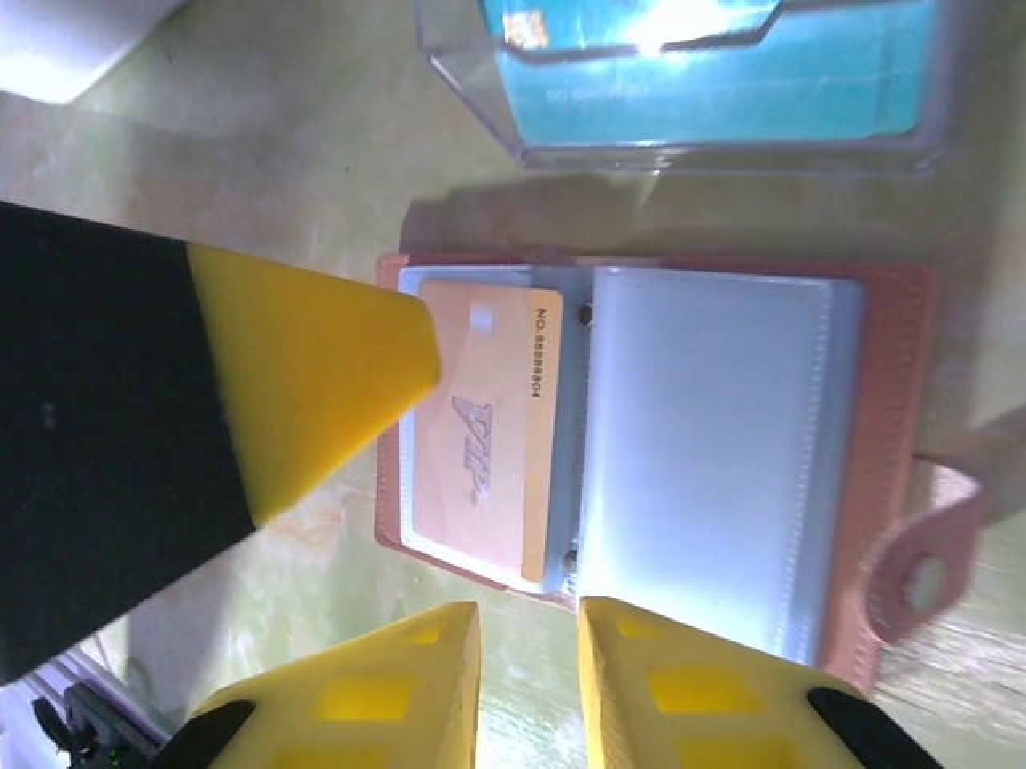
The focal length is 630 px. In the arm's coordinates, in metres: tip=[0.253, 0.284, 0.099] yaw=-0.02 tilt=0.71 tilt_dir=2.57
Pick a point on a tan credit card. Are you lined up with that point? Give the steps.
Tan credit card: at (486, 423)
Where the gripper would land if lowered straight down: (702, 511)
Error right in the picture ~ -0.064 m
Error up in the picture ~ 0.018 m
Picture right, in the arm's axes = (cos(yaw), sin(yaw)) = (cos(-0.02), sin(-0.02)) = (1.000, -0.020)
Picture up, in the arm's axes = (-sin(yaw), cos(yaw)) = (0.020, 1.000)
Move = error right * picture right + error up * picture up = -0.064 * (1.000, -0.020) + 0.018 * (0.020, 1.000) = (-0.064, 0.019) m
New position = tip + move = (0.253, 0.284) + (-0.064, 0.019) = (0.189, 0.303) m
Length of the move = sqrt((-0.064)**2 + 0.019**2) = 0.067 m
Lined up (within 0.02 m)? 0.067 >= 0.02, so no
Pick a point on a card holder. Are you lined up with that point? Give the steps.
Card holder: at (885, 588)
Where the gripper would land if lowered straight down: (702, 511)
Error right in the picture ~ 0.042 m
Error up in the picture ~ 0.001 m
Picture right, in the arm's axes = (cos(yaw), sin(yaw)) = (cos(-0.02), sin(-0.02)) = (1.000, -0.020)
Picture up, in the arm's axes = (-sin(yaw), cos(yaw)) = (0.020, 1.000)
Move = error right * picture right + error up * picture up = 0.042 * (1.000, -0.020) + 0.001 * (0.020, 1.000) = (0.042, 0.000) m
New position = tip + move = (0.253, 0.284) + (0.042, 0.000) = (0.295, 0.284) m
Length of the move = sqrt(0.042**2 + 0.000**2) = 0.042 m
Lined up (within 0.02 m)? 0.042 >= 0.02, so no
